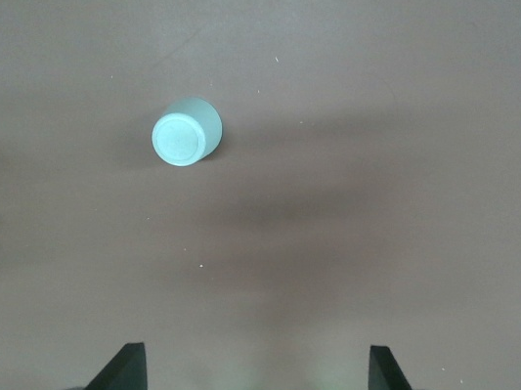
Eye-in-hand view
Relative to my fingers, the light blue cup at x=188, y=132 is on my left.
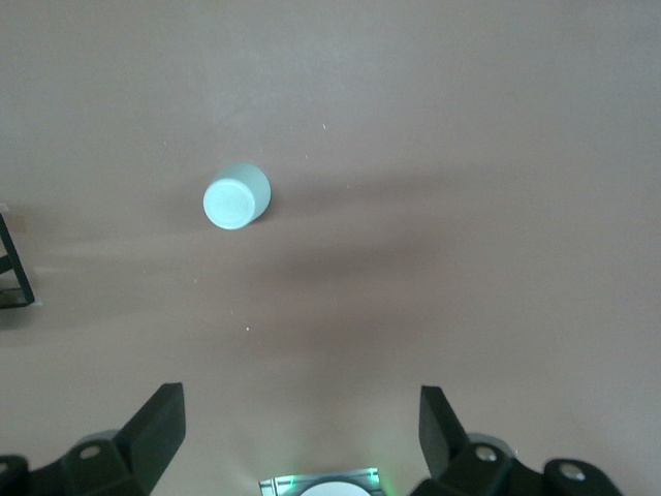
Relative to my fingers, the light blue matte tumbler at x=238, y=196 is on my left.
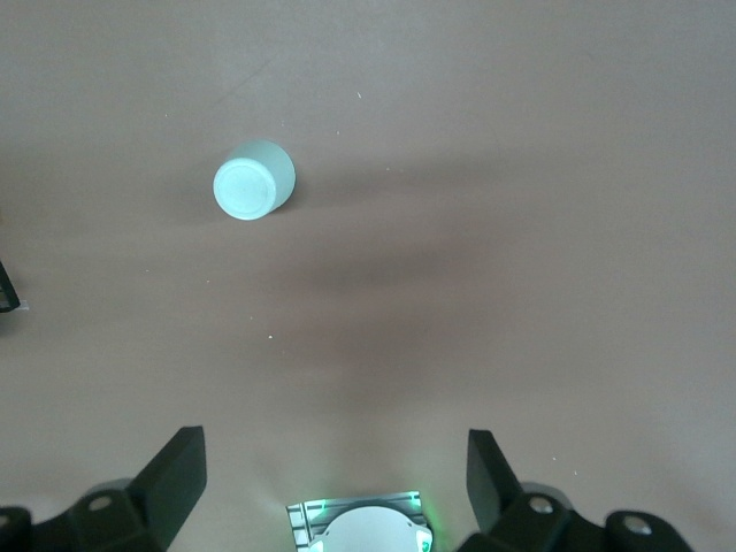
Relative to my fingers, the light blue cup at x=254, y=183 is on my left.
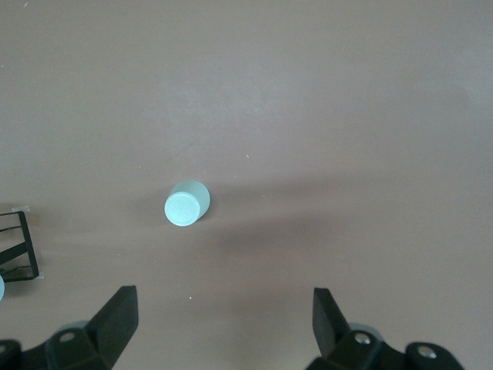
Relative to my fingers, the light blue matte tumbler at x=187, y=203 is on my left.
